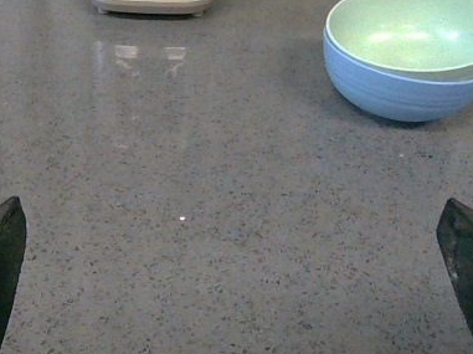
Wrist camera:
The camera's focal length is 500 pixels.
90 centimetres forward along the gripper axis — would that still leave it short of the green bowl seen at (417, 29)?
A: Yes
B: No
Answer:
B
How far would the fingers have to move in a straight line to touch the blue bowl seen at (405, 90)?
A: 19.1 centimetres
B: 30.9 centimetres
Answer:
B
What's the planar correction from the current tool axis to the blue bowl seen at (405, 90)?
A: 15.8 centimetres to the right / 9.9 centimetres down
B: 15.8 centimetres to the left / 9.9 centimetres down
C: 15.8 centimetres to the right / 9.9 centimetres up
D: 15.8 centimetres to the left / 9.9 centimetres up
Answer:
A
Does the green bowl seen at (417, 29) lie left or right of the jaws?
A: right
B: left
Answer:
A
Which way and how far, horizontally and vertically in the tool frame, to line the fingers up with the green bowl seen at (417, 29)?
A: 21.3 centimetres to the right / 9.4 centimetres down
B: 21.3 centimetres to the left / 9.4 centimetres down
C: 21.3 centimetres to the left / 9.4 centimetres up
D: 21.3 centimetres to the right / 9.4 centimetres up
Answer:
A
